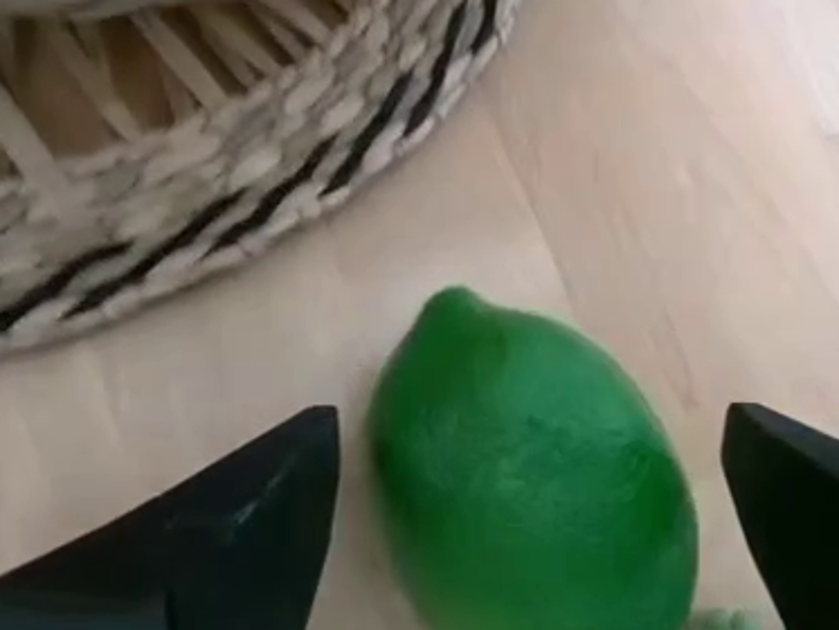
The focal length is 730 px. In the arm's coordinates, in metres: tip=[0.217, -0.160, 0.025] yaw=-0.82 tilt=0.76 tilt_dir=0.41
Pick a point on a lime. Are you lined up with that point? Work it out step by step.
Lime: pixel (522, 489)
Spot straight below the gripper: (530, 431)
Gap right in the image: about -0.003 m
Gap up in the image: about -0.009 m
Image right, in the arm's axes = (cos(yaw), sin(yaw)) = (cos(-0.82), sin(-0.82)) = (0.682, -0.731)
Image up, in the arm's axes = (-sin(yaw), cos(yaw)) = (0.731, 0.682)
Move = gap right * image right + gap up * image up = -0.003 * (0.682, -0.731) + (-0.009) * (0.731, 0.682) = (-0.009, -0.004) m
New position = tip + move = (0.217, -0.160) + (-0.009, -0.004) = (0.208, -0.164) m
Length of the move = sqrt((-0.009)^2 + (-0.004)^2) = 0.010 m
Lined up (within 0.02 m)? 0.010 < 0.02, so yes
